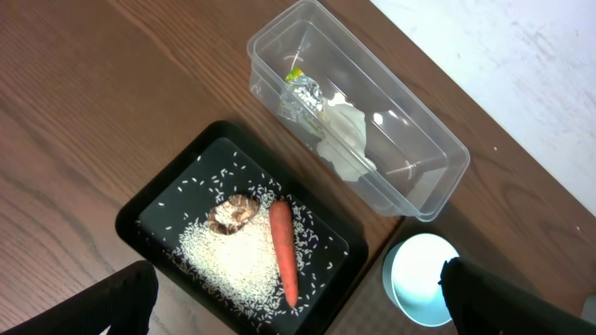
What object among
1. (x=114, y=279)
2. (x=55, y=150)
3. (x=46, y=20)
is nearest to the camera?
(x=114, y=279)

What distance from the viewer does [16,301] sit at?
0.32 m

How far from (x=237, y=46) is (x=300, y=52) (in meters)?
0.10

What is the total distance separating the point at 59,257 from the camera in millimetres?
341

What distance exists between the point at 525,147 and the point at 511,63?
0.19m

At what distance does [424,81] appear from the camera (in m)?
0.56

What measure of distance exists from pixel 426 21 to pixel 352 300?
18.78 inches

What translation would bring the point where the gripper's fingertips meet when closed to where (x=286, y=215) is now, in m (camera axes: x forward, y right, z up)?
(0.299, -0.017, -0.028)

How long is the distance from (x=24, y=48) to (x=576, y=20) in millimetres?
721

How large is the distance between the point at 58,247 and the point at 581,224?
85.7 cm

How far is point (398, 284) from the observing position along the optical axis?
17.34 inches

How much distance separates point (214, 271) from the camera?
1.244 feet

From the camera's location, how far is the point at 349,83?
0.47m

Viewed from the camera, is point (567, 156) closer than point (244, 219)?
No

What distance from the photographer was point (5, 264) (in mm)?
327

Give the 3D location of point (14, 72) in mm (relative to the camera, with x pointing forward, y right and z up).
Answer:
(372, -355, 119)

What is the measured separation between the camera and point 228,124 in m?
0.42

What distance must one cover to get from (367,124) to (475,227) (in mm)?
256

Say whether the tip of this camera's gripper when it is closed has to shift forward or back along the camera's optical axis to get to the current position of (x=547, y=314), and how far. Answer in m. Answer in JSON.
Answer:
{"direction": "back", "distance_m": 0.032}

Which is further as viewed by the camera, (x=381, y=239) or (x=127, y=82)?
(x=381, y=239)

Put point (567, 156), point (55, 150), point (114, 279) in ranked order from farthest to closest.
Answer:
point (567, 156), point (55, 150), point (114, 279)

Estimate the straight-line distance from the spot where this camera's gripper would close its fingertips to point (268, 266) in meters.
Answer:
0.32

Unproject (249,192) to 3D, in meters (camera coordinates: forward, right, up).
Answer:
(0.414, -0.070, -0.033)

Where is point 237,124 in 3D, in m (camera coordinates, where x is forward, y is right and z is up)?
(0.435, -0.091, 0.063)

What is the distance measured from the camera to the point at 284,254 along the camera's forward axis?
1.267ft

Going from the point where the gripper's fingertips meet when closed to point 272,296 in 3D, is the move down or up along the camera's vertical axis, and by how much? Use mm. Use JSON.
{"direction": "down", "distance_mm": 133}

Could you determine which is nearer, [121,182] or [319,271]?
[121,182]
